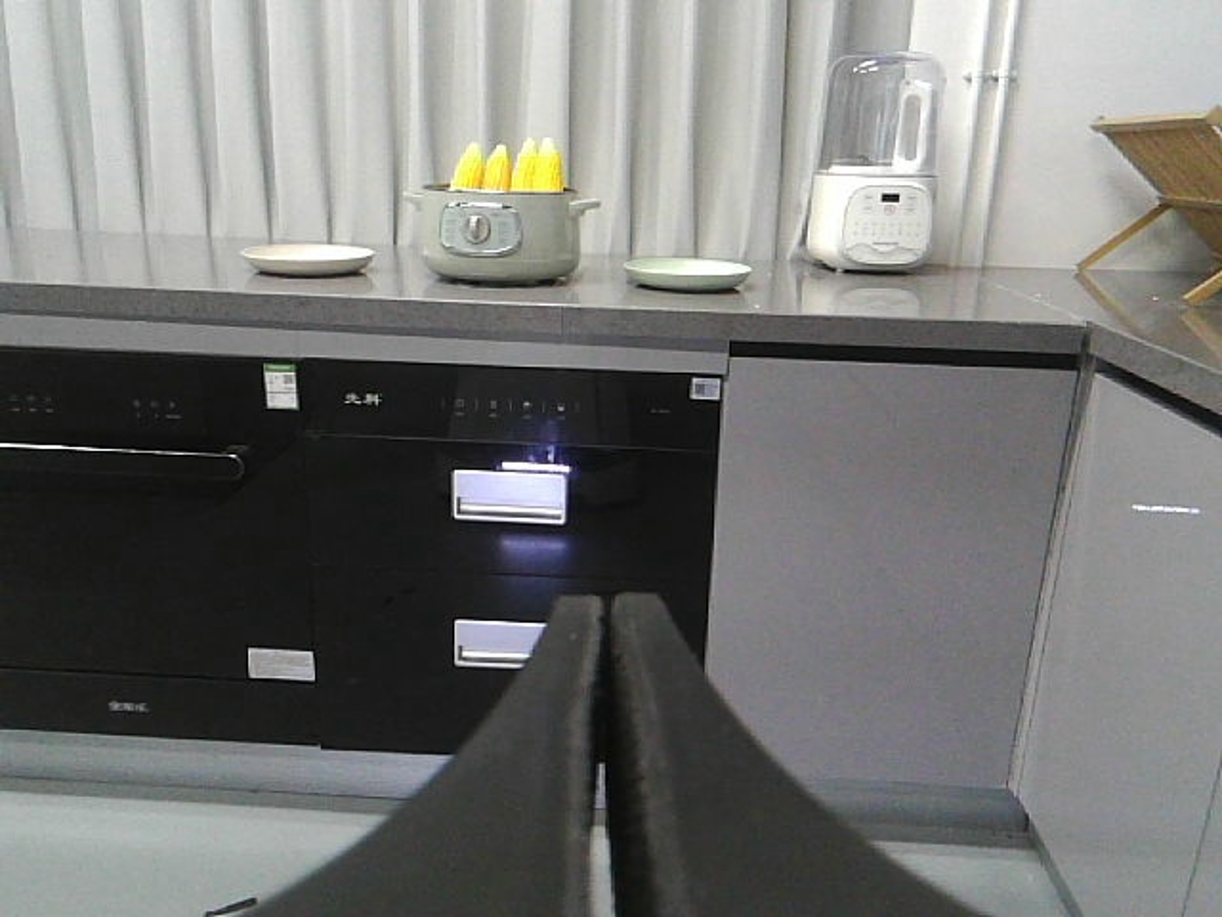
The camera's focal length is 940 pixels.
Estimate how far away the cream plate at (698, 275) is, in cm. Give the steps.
True span ≈ 17.5 cm
Edges: (629, 275), (747, 275)
Span in the image = 747 − 629 = 118 px
Distance from the camera = focal length × true span ÷ span in the image = 940 × 17.5 ÷ 118 = 139.4 cm
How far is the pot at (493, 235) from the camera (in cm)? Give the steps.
True span ≈ 23.6 cm
Edges: (419, 233), (580, 238)
Span in the image = √((580 − 419)² + (238 − 233)²) = 161 px
Distance from the camera = focal length × true span ÷ span in the image = 940 × 23.6 ÷ 161 = 137.8 cm
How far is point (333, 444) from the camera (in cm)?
133.6
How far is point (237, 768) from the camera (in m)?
1.52
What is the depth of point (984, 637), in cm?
136.5
